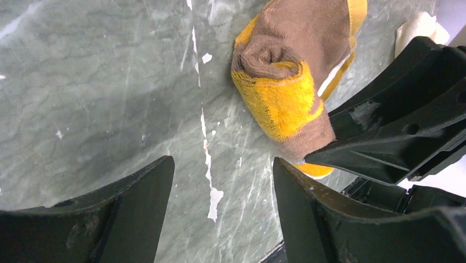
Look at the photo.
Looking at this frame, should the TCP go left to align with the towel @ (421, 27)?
no
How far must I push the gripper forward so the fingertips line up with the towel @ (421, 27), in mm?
279 mm.
